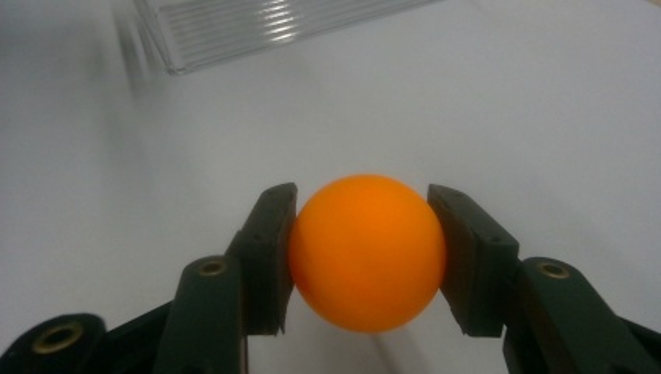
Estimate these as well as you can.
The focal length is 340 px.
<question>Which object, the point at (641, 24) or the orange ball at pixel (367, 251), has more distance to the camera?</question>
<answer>the point at (641, 24)</answer>
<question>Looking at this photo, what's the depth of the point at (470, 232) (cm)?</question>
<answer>7.2 centimetres</answer>
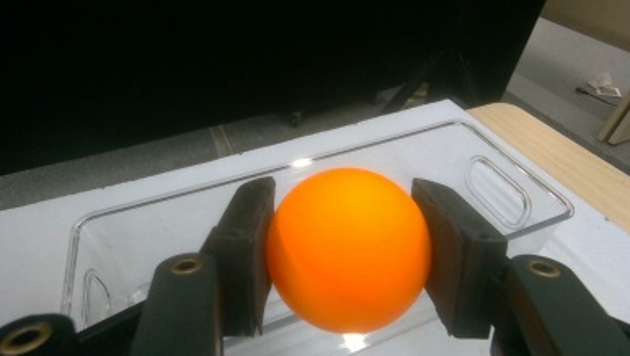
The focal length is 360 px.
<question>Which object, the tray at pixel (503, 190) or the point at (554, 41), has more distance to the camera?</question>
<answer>the point at (554, 41)</answer>
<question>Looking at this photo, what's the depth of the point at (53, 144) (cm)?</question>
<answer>113.7 centimetres</answer>
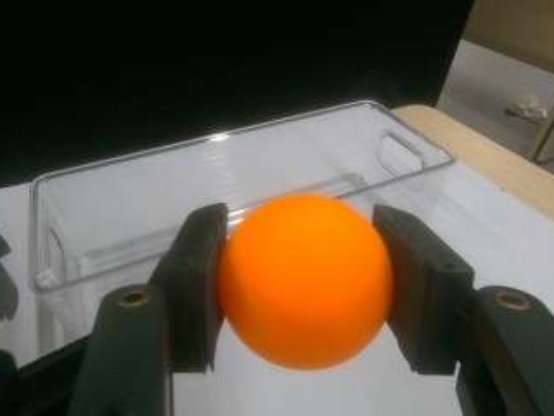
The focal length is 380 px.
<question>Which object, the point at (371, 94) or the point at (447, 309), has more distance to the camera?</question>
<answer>the point at (371, 94)</answer>
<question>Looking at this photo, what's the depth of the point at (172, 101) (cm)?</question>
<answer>101.0 centimetres</answer>
